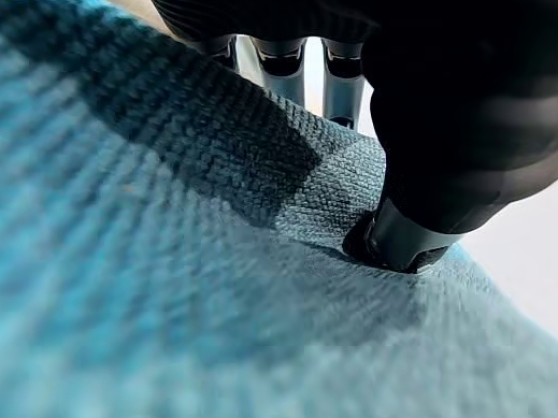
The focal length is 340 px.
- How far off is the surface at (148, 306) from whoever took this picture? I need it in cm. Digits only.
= 5
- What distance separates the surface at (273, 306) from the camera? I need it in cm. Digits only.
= 7
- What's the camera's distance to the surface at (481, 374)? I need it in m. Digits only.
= 0.07
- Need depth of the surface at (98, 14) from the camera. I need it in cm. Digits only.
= 8
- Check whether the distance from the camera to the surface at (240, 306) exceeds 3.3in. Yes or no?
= no
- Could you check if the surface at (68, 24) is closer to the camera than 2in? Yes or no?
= no
